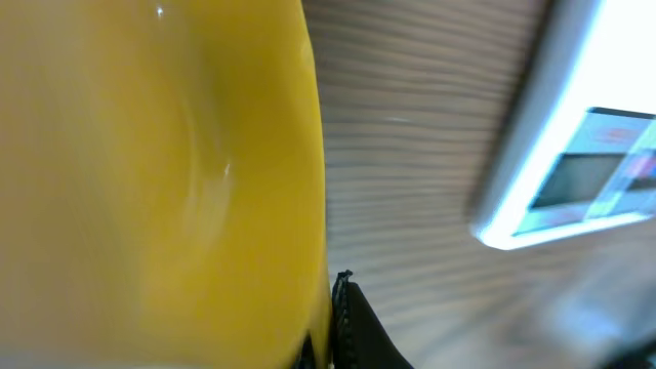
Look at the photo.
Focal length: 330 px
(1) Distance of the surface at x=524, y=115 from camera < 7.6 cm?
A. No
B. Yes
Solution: A
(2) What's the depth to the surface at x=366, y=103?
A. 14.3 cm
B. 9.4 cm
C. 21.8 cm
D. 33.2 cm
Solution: B
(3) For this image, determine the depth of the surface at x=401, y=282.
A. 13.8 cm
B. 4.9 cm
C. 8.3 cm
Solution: A
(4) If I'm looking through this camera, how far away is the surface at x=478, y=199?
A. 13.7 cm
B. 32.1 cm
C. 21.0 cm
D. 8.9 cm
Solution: A
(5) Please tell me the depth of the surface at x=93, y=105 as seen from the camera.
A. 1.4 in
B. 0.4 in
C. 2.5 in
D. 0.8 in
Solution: C
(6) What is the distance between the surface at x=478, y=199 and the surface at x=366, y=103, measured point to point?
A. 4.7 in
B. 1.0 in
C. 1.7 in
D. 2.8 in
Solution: D
